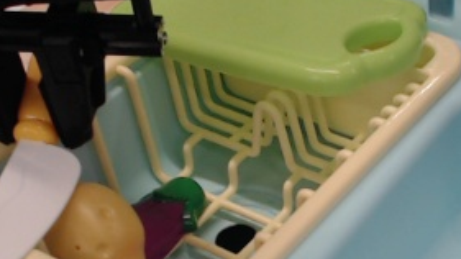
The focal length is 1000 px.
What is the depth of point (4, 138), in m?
0.370
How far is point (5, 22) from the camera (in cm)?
34.1
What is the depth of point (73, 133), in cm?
36.3
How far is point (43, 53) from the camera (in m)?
0.333
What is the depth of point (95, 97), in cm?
37.7
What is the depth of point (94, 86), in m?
0.373
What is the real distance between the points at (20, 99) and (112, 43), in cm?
6.4
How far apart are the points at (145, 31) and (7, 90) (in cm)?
6.9
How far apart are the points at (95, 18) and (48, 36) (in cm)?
1.9
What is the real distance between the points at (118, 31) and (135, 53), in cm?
0.9
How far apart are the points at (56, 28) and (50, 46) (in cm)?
0.7
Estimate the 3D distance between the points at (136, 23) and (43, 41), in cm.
3.2
